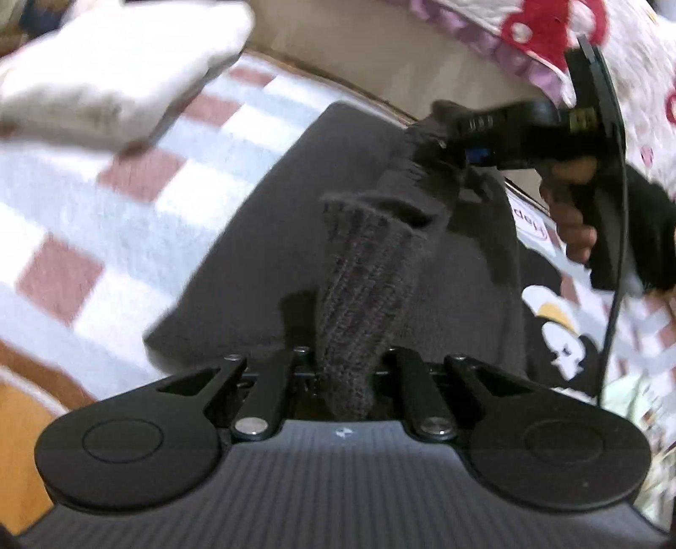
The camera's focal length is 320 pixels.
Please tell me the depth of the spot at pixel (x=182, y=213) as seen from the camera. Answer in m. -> It's about 0.245 metres away.
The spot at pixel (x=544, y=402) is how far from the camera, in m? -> Its depth is about 0.061 metres.
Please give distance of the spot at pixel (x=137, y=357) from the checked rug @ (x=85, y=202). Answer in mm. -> I'd say 153 millimetres.
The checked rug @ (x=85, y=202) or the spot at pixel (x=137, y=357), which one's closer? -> The spot at pixel (x=137, y=357) is in front.
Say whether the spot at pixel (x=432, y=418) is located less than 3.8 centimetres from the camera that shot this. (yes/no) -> No
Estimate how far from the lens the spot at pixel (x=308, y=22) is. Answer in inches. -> Looks like 17.0 inches.
